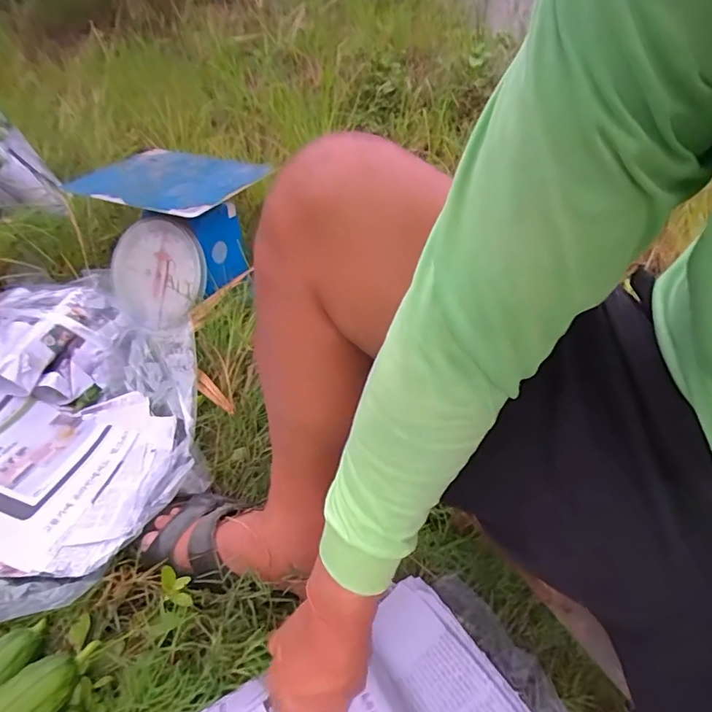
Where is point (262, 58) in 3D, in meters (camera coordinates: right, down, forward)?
(-0.410, -1.301, 2.119)

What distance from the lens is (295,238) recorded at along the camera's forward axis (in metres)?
0.360

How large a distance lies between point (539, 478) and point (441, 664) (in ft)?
0.902

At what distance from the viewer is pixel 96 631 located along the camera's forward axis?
1.736 ft

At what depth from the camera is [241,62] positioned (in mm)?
1943

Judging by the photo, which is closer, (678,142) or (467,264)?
(678,142)

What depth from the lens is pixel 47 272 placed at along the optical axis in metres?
0.951

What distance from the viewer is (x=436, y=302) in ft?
0.893

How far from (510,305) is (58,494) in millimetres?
639

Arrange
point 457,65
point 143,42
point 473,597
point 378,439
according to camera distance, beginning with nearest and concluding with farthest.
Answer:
point 378,439 < point 473,597 < point 457,65 < point 143,42

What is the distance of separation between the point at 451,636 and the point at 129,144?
146.4 centimetres

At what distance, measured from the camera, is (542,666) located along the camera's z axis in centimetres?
47.2

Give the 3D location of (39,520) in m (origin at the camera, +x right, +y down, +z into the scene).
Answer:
(-0.397, 0.206, 0.608)

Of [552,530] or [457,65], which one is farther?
[457,65]

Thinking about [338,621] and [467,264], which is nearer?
[467,264]

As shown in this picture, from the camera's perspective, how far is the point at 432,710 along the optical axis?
471mm

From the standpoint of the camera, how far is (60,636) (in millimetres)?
530

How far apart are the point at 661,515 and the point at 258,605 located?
1.362 ft

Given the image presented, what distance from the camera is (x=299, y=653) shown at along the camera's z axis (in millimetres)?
370

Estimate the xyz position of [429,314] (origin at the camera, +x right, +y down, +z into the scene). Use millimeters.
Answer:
(42, -24, 276)

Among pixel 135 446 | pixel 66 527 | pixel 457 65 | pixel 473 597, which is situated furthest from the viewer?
pixel 457 65

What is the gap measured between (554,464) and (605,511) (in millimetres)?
41

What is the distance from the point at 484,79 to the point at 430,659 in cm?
162.1
